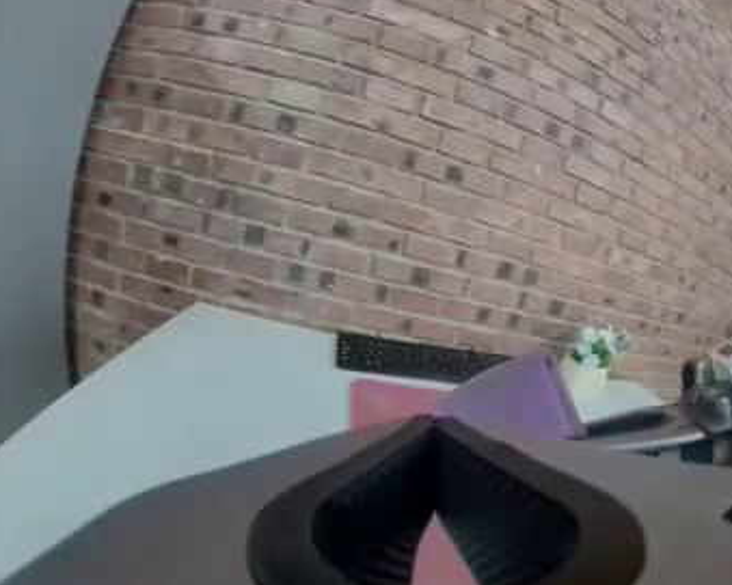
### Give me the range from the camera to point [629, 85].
0.568 m from the camera.

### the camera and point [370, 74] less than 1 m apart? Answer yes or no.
yes

